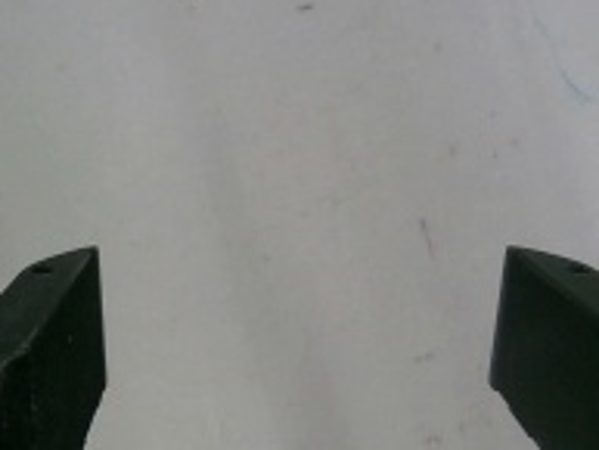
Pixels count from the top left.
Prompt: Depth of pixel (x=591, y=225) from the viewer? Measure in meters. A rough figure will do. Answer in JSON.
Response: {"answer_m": 0.24}

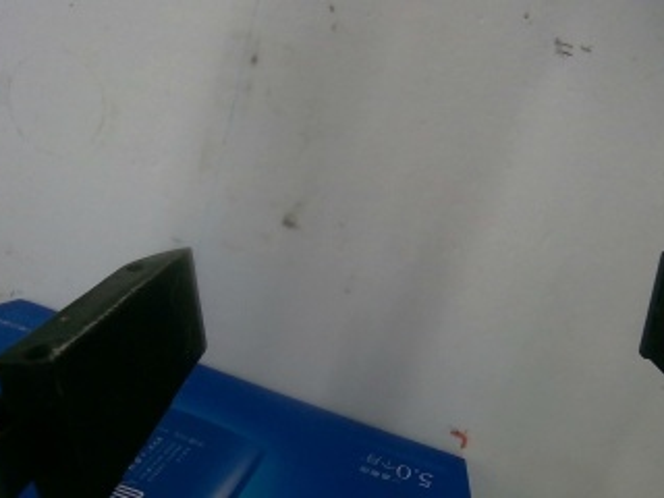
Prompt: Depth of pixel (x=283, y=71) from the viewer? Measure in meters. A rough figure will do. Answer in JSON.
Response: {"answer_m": 0.21}

